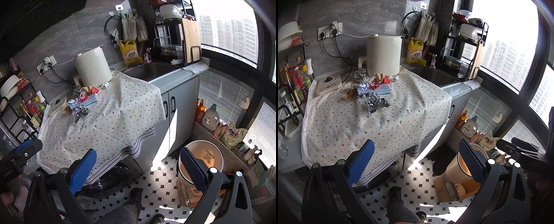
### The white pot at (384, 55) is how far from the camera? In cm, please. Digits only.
50.4

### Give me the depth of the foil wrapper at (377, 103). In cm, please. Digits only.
38.2

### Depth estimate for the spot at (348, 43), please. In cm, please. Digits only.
49.6

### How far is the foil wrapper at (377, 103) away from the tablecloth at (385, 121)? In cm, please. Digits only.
7.9

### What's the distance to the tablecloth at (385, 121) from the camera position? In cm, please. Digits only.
35.2

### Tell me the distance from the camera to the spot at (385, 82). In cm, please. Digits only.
49.8

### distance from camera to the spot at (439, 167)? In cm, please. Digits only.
111.1

